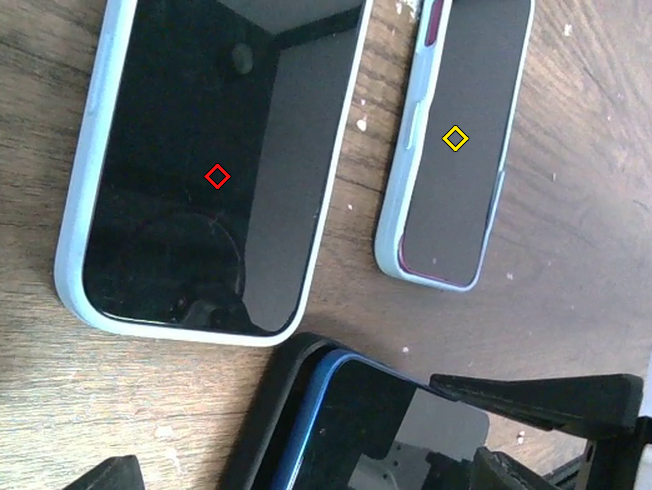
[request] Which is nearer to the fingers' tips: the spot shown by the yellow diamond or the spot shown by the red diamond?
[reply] The spot shown by the red diamond.
